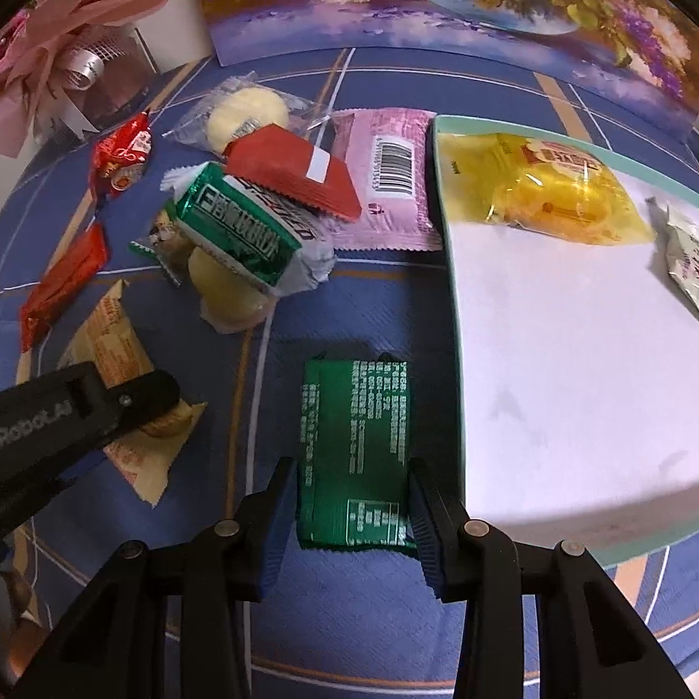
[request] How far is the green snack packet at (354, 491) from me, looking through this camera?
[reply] Around 0.100m.
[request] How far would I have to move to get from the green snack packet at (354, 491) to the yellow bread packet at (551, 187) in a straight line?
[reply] Around 0.152m.
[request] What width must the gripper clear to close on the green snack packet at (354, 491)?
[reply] Around 0.034m.
